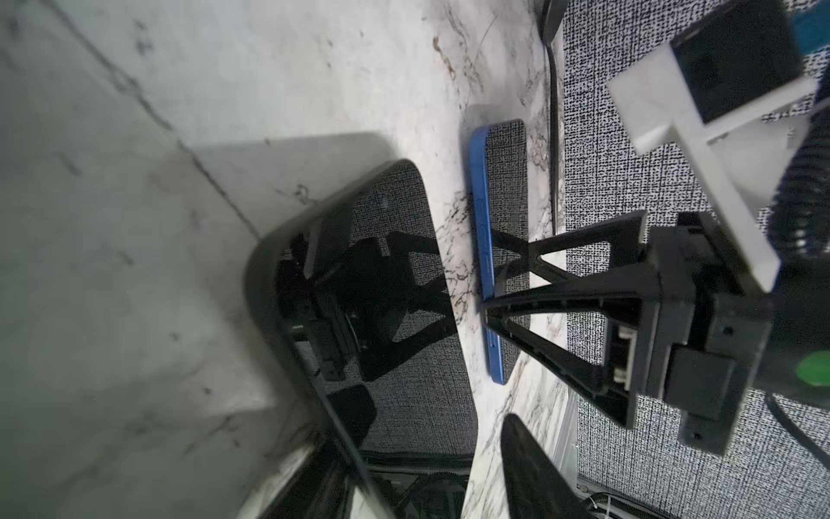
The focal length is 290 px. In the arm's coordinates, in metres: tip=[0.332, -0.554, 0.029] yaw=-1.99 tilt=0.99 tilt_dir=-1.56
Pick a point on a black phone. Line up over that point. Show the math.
Black phone: pixel (373, 287)
Going straight down, the gripper lands at: (397, 420)
Error right in the image ≈ -0.010 m
Error up in the image ≈ 0.045 m
Image right, in the arm's axes = (cos(yaw), sin(yaw)) = (cos(-1.99), sin(-1.99)) = (-0.407, -0.913)
Image up, in the arm's axes = (-sin(yaw), cos(yaw)) = (0.913, -0.407)
Move = error right × image right + error up × image up = -0.010 × (-0.407, -0.913) + 0.045 × (0.913, -0.407) = (0.045, -0.009) m
New position = tip + move = (0.332, -0.554) + (0.045, -0.009) = (0.377, -0.563) m
Distance to move = √(0.045² + (-0.009)²) = 0.046 m
Lined up before moving (within 0.02 m)? 0.046 ≥ 0.02, so no
